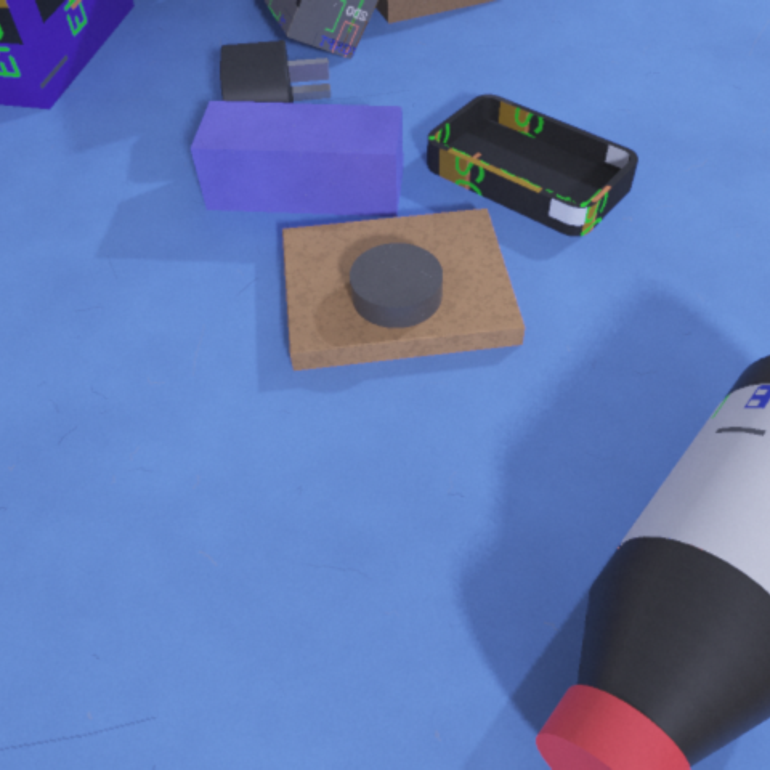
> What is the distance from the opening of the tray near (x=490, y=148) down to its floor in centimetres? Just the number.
1.1
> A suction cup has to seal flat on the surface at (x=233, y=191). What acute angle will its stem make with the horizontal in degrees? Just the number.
0
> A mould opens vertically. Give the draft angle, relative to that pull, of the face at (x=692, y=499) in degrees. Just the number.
52
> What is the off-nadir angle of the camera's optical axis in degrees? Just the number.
39
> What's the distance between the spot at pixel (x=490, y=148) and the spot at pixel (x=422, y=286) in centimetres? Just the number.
10.9
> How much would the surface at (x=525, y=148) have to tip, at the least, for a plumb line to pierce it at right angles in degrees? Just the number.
0
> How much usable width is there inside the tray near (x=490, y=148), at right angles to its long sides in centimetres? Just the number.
4.1
